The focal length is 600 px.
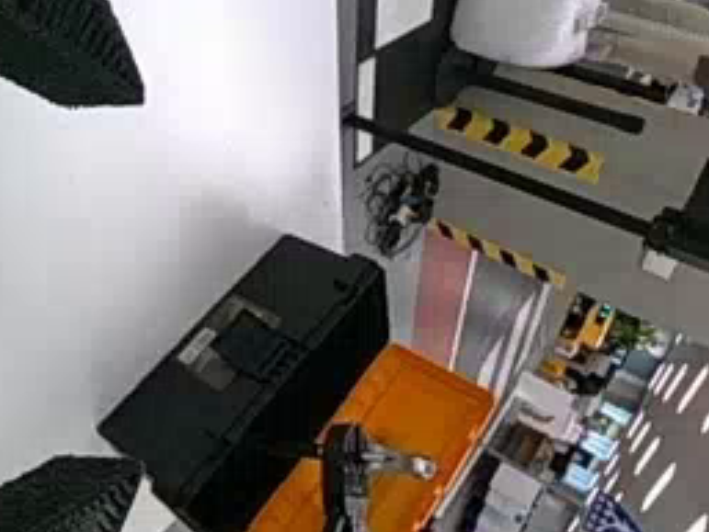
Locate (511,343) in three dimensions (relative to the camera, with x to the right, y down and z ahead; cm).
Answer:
(190.1, 94.0, 718.8)

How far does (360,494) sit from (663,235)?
1453 millimetres

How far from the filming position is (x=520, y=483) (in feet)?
29.496

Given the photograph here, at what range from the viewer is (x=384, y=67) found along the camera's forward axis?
7.479ft

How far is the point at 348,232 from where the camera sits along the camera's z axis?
2569 millimetres

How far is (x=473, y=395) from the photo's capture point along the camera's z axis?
2.627 ft

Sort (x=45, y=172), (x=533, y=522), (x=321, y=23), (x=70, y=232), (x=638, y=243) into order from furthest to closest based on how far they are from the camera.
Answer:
(x=533, y=522) → (x=638, y=243) → (x=321, y=23) → (x=70, y=232) → (x=45, y=172)

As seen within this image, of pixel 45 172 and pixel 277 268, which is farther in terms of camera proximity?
pixel 277 268

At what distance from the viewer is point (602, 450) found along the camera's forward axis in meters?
11.143

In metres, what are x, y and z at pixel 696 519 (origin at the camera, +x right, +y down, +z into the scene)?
(3.642, 2.711, 6.181)

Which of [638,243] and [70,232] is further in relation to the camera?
[638,243]

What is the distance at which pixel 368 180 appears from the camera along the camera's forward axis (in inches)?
99.72

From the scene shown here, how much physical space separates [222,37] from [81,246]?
0.234 m

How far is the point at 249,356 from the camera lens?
0.655 metres

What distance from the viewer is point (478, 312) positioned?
16.944 feet

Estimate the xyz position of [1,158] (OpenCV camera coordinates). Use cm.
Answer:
(-25.9, -7.9, 44.3)

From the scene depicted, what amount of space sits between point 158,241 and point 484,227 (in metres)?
2.572

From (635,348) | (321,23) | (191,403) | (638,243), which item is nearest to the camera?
(191,403)

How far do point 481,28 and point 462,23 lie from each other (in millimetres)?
97

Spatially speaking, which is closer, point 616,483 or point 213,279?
point 213,279

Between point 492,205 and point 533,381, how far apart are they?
7570 mm

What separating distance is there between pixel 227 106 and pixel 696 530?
23.431 feet

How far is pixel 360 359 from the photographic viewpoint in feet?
2.725
